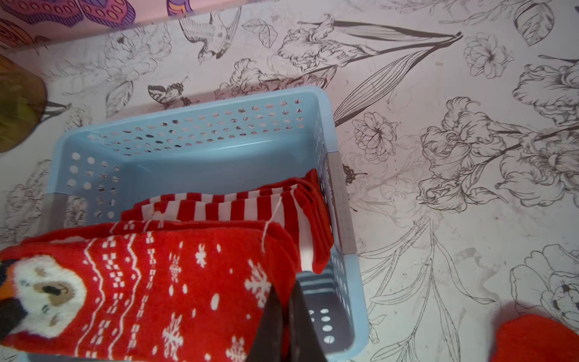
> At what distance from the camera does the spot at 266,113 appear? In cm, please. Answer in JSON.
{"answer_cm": 22.1}
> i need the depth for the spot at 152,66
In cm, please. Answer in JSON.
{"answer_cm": 33.7}
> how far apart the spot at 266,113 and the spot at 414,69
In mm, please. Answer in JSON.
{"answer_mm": 217}
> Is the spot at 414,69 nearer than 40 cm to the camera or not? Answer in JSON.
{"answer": true}
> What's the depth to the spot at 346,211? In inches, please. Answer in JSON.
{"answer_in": 6.5}
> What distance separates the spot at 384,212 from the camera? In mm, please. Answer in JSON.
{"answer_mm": 241}
